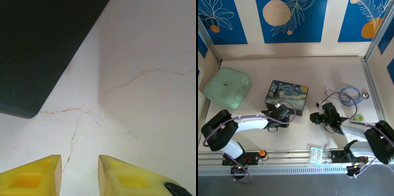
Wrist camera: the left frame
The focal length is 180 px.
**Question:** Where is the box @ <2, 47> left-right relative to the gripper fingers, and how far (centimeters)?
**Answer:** left 4.1 cm

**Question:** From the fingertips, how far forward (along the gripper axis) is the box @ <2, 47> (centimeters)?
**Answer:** approximately 2.5 cm

